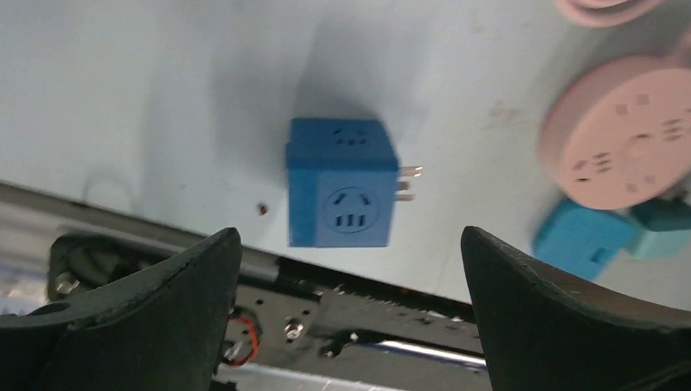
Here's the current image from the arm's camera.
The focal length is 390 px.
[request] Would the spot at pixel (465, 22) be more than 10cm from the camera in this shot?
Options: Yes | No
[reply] Yes
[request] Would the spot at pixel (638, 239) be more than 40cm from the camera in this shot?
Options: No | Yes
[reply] No
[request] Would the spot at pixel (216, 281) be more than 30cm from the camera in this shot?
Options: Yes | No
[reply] No
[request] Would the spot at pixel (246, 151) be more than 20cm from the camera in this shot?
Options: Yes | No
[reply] Yes
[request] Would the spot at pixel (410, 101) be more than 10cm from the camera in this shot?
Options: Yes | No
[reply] Yes
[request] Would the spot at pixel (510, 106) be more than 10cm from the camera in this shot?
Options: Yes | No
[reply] Yes
